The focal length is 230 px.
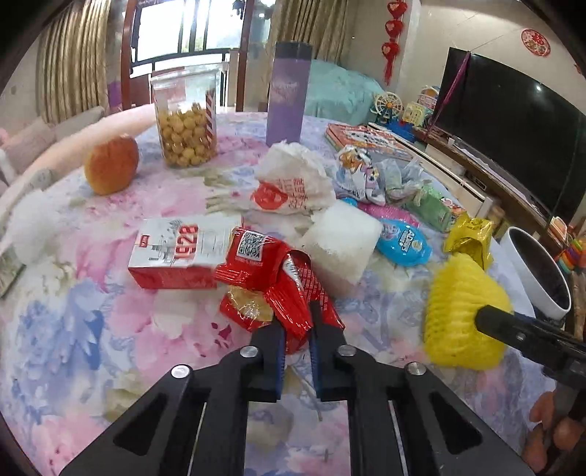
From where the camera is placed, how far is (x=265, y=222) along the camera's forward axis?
21.9 cm

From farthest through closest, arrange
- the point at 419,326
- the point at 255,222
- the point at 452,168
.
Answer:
the point at 452,168 > the point at 255,222 > the point at 419,326

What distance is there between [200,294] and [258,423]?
0.101 metres

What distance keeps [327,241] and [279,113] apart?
27.4 centimetres

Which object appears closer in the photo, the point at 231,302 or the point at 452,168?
the point at 231,302

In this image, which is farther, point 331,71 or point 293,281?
point 331,71

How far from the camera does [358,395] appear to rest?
56 millimetres

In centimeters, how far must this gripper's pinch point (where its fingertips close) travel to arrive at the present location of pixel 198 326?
6.9

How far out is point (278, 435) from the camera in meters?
0.099

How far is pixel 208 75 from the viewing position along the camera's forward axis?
8.57 inches

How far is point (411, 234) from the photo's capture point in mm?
200

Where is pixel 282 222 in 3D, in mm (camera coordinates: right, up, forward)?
(-13, 31, 222)

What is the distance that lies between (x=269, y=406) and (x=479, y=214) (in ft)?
4.638

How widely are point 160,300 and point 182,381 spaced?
115 mm

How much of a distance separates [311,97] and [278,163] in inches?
73.04

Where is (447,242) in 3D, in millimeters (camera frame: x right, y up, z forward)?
(170, 13, 221)

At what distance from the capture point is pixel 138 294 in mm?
151

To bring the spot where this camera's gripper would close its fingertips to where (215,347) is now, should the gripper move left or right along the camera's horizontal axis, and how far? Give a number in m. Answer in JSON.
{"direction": "left", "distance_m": 0.052}

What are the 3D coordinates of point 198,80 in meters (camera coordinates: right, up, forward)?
(-0.124, 0.222, 0.213)

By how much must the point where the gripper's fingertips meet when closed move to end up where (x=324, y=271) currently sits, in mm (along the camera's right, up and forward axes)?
(18, 24, 19)

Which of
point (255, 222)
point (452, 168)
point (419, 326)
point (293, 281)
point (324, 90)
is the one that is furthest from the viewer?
point (324, 90)

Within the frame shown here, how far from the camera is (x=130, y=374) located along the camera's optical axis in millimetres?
109

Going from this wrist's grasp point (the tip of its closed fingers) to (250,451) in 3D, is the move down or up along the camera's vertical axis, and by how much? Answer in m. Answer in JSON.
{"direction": "down", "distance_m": 0.073}

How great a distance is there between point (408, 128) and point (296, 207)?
1668 mm

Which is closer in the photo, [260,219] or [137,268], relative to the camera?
[137,268]

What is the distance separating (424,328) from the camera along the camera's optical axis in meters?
0.152

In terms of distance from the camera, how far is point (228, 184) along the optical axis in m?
0.264
